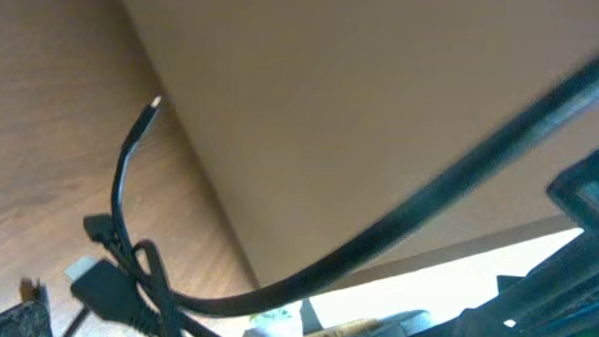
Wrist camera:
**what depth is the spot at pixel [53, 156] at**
Its depth is about 48.0cm.

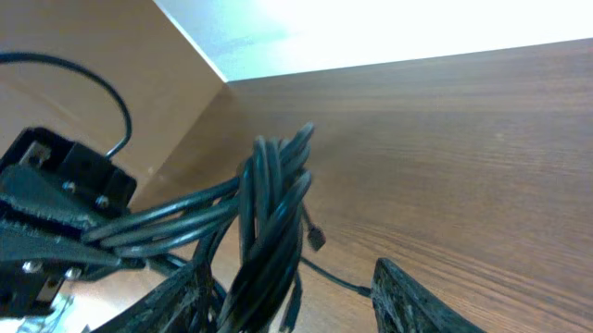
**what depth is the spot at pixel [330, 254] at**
Its depth is about 46.2cm.

